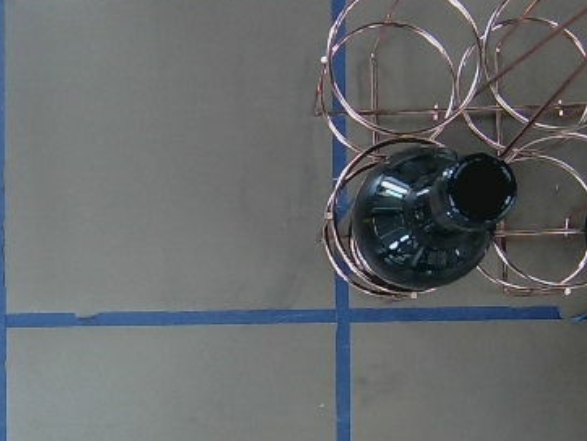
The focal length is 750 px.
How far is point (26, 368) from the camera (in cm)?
53.4
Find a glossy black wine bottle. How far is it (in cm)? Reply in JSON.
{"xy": [430, 205], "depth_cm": 31.6}
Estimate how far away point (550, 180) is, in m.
0.528
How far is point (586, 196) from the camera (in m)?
0.528
